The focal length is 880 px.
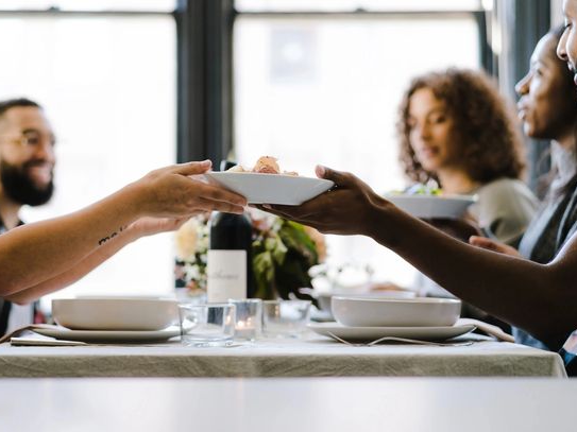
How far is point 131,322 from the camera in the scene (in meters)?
1.56

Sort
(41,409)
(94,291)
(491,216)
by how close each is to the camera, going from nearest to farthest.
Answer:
1. (41,409)
2. (491,216)
3. (94,291)

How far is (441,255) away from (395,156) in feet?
8.20

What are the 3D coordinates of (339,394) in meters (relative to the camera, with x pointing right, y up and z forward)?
(0.03, -0.12, 0.59)

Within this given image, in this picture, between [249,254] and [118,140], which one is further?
[118,140]

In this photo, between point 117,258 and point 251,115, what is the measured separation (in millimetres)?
945

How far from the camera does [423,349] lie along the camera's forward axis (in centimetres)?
148

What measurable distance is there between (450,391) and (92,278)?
3.69 metres

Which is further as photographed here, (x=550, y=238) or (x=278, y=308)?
(x=550, y=238)

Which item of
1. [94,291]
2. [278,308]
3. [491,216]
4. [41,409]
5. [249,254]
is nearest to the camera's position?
[41,409]

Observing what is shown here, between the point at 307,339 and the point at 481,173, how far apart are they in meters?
1.99

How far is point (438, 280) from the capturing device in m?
1.74

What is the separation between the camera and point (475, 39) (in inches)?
170

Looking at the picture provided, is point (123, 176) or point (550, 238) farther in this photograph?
point (123, 176)

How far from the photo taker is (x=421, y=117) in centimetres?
371

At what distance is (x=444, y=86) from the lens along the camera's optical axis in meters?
3.72

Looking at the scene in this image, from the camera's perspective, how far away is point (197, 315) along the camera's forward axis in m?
1.51

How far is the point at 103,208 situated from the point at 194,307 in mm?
281

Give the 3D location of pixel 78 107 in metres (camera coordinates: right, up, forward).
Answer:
(-1.00, 0.51, 4.11)

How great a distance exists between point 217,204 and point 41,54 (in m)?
2.76

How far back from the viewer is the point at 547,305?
166 centimetres

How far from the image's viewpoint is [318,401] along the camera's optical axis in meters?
0.56

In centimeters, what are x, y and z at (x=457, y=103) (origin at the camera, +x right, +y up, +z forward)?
(70, 47, 367)
